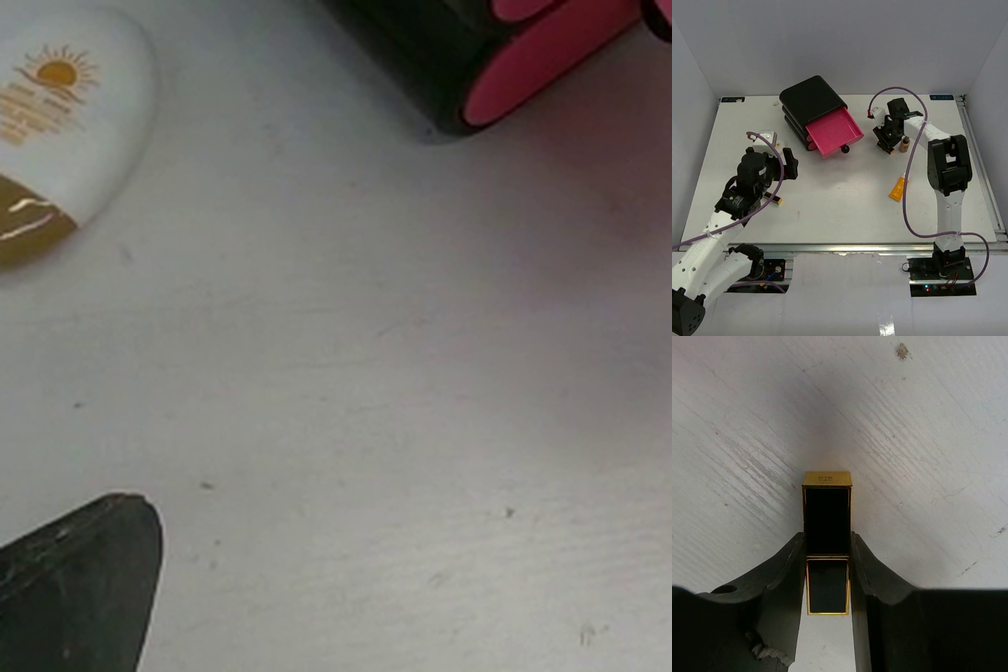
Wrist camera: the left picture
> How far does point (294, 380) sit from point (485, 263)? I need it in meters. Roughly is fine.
About 0.08 m.
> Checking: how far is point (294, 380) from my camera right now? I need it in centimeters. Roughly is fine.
Roughly 37 cm from the viewpoint.
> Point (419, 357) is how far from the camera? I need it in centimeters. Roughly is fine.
37 cm from the camera.
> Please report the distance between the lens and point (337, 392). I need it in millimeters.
364 mm from the camera.
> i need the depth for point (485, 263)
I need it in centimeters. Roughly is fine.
I'd estimate 38 cm.
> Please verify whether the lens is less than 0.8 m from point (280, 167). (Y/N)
Y
